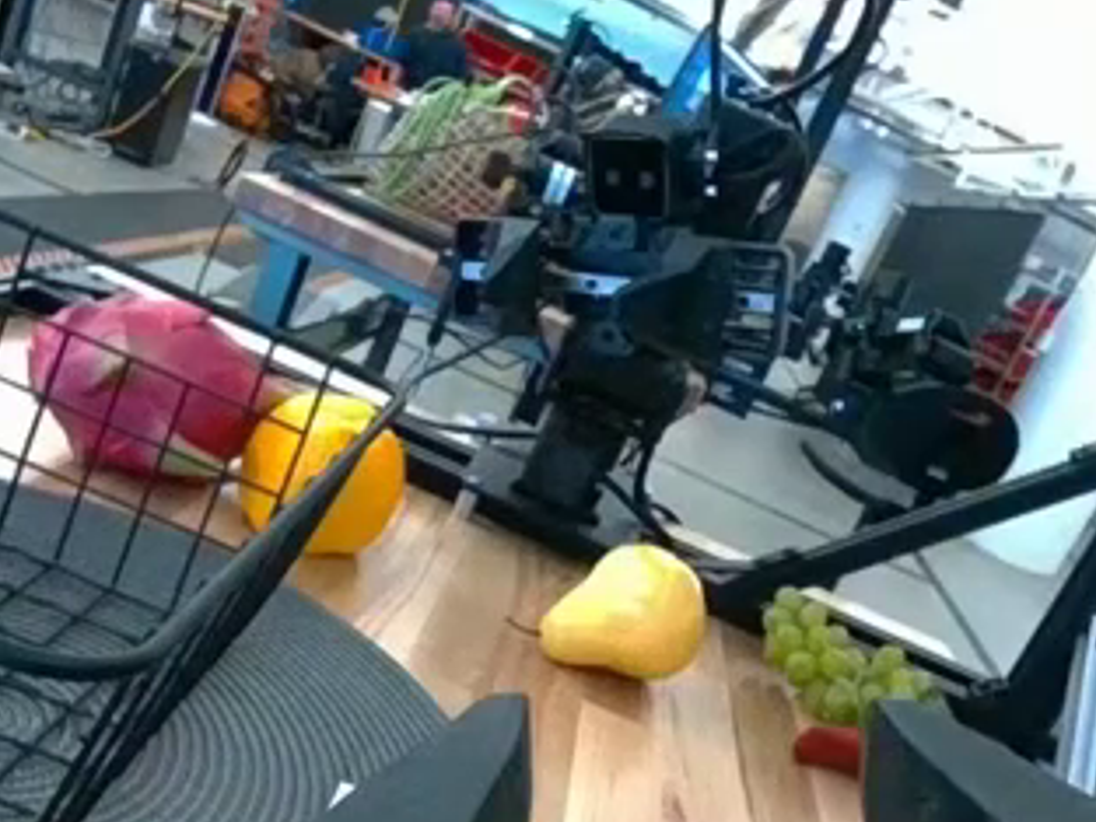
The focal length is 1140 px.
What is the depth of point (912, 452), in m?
2.12
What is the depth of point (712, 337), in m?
0.59
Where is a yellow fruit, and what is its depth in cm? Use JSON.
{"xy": [625, 627], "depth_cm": 59.5}
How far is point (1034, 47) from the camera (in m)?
4.59
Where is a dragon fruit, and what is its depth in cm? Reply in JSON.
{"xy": [152, 386], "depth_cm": 55.2}
